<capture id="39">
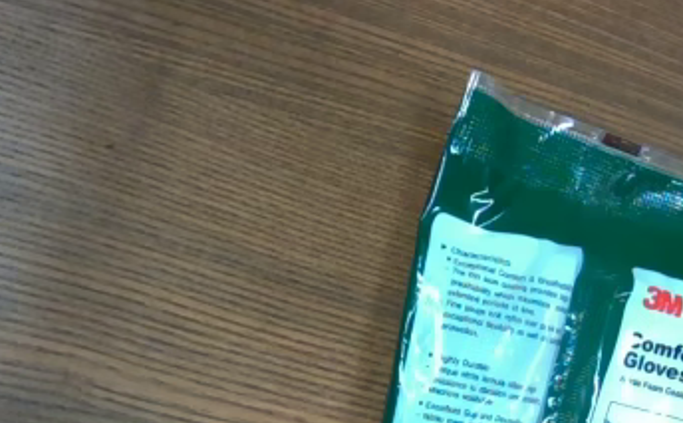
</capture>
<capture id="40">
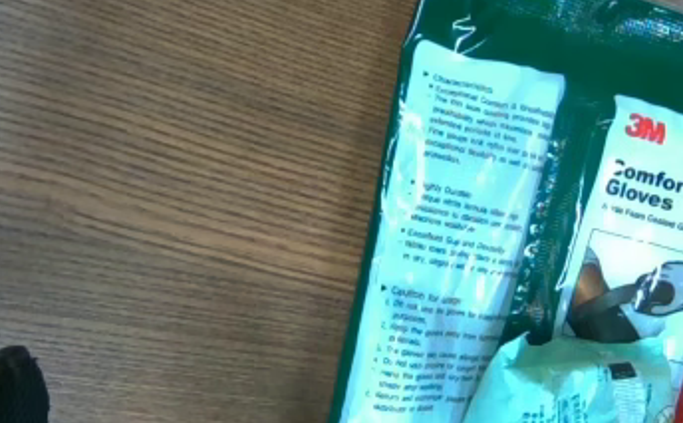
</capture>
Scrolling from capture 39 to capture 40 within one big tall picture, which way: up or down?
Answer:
down
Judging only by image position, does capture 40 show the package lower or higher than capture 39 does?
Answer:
higher
